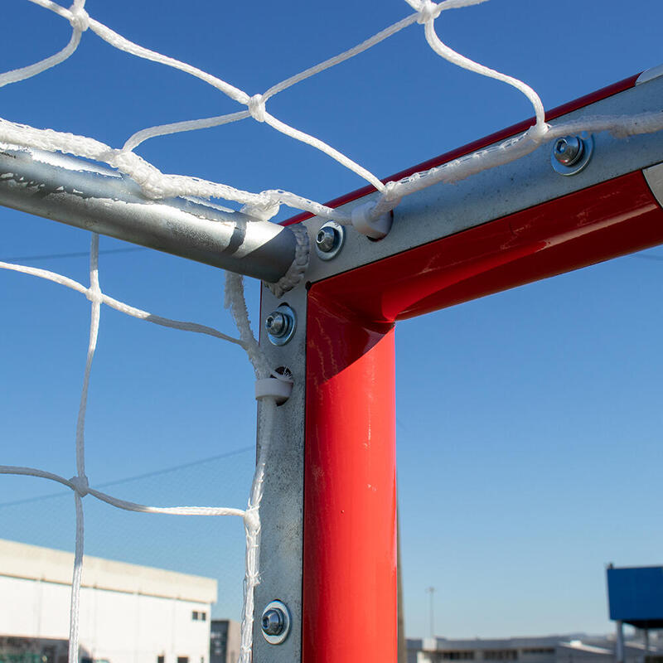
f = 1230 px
- viewer distance to the white plastic net clip at [371, 221] (inches): 25.9
- closest between pixel [647, 194] and pixel [295, 502]: pixel [647, 194]
- depth order pixel [285, 306] vs pixel [572, 166] - farther: pixel [285, 306]
- the hex bolt at [275, 622] z-depth (inches): 25.7
